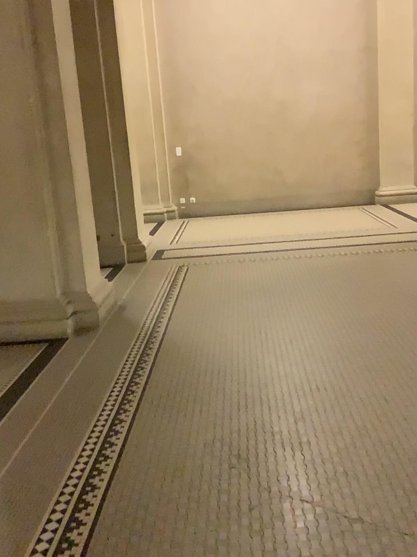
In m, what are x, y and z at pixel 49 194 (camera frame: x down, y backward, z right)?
(-0.63, -4.82, -1.19)

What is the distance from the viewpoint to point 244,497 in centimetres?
248

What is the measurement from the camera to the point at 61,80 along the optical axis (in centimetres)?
469

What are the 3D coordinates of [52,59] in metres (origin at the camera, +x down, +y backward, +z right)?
(-1.60, -4.64, -1.13)

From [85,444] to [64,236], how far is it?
7.35 ft

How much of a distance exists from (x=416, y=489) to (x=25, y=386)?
2.33 m

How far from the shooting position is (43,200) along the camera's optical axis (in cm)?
481

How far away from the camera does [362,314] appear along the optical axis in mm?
4651

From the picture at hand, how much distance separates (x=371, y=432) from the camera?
9.55ft

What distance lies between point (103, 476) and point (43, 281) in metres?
2.45

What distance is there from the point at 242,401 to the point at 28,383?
1.34 m

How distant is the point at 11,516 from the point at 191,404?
114 cm

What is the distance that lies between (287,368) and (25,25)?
3009mm

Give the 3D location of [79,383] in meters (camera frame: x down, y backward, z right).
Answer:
(0.62, -3.78, -0.75)

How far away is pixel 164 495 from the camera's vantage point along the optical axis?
2546mm

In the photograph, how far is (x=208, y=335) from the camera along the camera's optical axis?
445 centimetres

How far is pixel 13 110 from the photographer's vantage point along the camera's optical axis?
15.1 feet

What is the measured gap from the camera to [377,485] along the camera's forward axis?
2.47 meters
